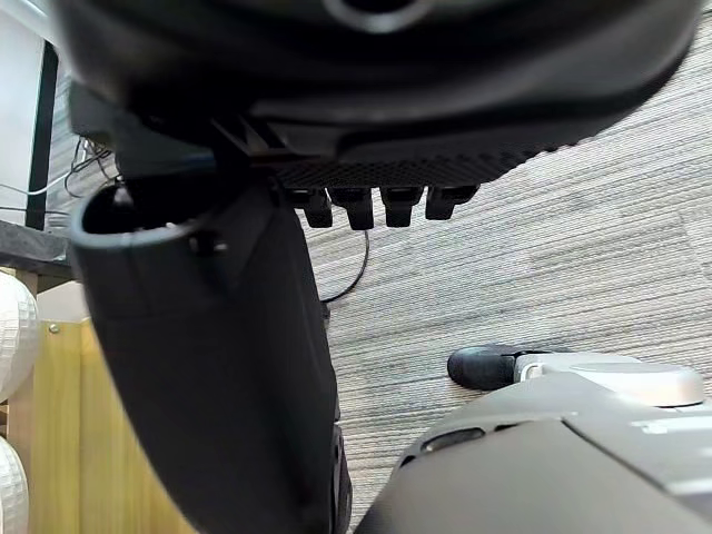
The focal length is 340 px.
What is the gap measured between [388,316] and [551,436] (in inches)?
19.65

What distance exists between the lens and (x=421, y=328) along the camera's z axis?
56.3 cm

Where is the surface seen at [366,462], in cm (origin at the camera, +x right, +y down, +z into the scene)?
(0.7, 31.3, 55.3)

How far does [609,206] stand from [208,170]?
1.986 feet

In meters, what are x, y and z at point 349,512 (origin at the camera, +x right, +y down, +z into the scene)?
(-0.004, 0.072, 0.101)

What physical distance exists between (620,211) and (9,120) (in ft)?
5.04

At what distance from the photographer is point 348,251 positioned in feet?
2.09

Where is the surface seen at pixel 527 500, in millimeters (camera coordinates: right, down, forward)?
(36, 50, 73)

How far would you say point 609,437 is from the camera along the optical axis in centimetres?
8.1

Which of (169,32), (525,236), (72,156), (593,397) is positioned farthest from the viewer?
(72,156)

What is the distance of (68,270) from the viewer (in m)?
0.23

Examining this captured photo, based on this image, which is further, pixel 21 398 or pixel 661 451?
pixel 21 398

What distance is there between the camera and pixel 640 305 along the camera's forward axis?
0.47 metres

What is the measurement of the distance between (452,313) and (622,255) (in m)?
0.26

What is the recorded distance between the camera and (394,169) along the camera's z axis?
0.06 m

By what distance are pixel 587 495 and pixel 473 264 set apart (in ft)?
1.67

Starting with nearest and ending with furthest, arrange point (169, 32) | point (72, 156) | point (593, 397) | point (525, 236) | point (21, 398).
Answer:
point (169, 32) < point (593, 397) < point (21, 398) < point (525, 236) < point (72, 156)

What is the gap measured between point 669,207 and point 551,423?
564mm

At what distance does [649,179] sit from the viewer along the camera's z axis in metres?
0.49

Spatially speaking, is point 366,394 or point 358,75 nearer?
point 358,75

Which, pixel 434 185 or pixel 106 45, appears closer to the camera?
pixel 106 45

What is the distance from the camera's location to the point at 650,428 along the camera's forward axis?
8.2cm

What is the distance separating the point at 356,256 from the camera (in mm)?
630
